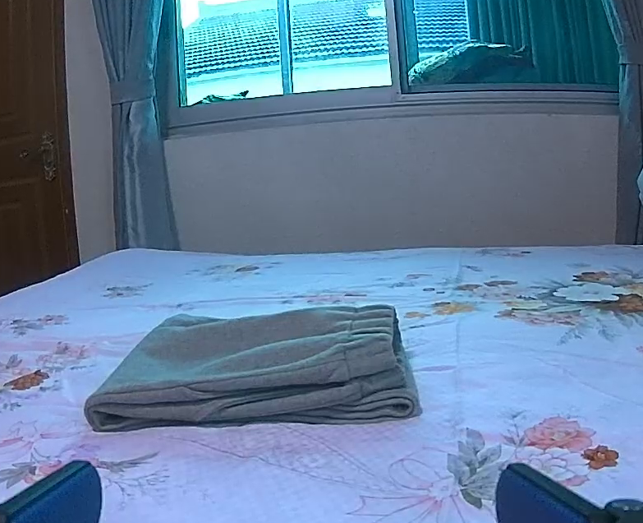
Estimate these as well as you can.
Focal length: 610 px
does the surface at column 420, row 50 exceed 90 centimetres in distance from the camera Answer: yes
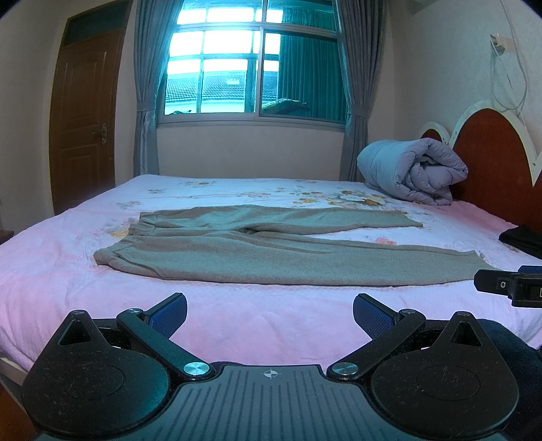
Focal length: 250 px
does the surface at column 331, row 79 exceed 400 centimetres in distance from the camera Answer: no
